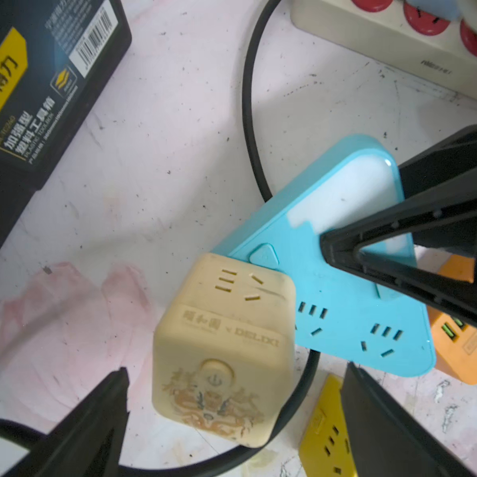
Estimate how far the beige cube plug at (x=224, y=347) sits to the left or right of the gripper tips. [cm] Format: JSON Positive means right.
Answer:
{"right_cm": -0.4}
